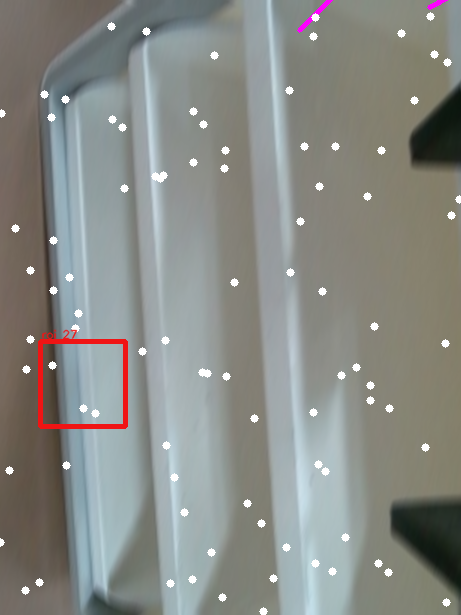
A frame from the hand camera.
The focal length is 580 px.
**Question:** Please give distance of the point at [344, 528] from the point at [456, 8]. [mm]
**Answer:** The distance from the point at [344, 528] to the point at [456, 8] is 157 mm.

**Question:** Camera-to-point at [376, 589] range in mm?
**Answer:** The point at [376, 589] lies at roughly 200 mm from the camera.

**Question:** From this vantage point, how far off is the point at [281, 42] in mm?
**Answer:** The point at [281, 42] has a depth from the camera of 184 mm.

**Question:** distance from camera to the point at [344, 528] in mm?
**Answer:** Seen from the camera, the point at [344, 528] lies at a depth of 192 mm.

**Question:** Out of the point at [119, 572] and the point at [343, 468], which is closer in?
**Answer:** In the comparison between the point at [119, 572] and the point at [343, 468], the closer to the camera is the point at [343, 468].

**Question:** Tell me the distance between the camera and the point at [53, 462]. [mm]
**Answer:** The distance from the camera to the point at [53, 462] is 301 mm.

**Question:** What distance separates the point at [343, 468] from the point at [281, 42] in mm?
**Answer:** From the point at [343, 468] to the point at [281, 42] it is 139 mm.

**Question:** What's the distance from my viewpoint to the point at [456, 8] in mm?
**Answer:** Relative to the camera, the point at [456, 8] sits at a depth of 152 mm.

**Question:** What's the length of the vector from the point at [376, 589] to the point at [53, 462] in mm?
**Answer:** The point at [376, 589] and the point at [53, 462] sit about 174 mm from each other.

